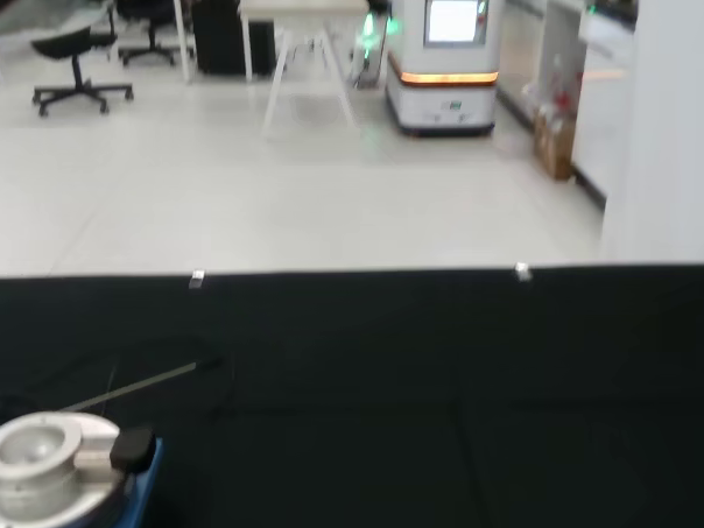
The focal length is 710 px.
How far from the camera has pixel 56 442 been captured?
1.957 feet

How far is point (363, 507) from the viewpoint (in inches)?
26.58

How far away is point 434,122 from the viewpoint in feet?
12.96

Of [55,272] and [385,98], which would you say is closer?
[55,272]

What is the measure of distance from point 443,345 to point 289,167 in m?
2.79

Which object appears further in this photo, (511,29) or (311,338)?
(511,29)

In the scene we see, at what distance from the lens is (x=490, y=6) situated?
362.0cm

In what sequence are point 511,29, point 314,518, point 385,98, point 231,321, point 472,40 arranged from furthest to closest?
point 385,98
point 511,29
point 472,40
point 231,321
point 314,518

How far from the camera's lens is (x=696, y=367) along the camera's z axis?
2.906 ft

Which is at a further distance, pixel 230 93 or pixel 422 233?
pixel 230 93

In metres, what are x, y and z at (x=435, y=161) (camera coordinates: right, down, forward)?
(0.438, -0.541, 3.730)

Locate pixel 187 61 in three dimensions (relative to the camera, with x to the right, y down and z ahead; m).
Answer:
(-1.152, -1.422, 5.019)

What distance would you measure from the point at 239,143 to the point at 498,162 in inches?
55.75

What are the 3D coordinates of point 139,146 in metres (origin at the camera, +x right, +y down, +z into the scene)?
(-1.152, -0.640, 3.896)

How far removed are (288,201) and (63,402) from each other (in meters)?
2.43

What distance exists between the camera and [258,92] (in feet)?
16.26

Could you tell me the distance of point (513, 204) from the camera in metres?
3.19

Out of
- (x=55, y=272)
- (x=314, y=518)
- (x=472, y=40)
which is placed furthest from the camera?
(x=472, y=40)

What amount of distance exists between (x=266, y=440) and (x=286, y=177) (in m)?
2.79

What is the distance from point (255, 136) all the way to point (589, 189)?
1861mm

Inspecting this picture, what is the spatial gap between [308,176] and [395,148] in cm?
64.8

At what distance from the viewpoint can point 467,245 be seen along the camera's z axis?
2.80m

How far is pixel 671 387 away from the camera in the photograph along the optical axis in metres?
0.85
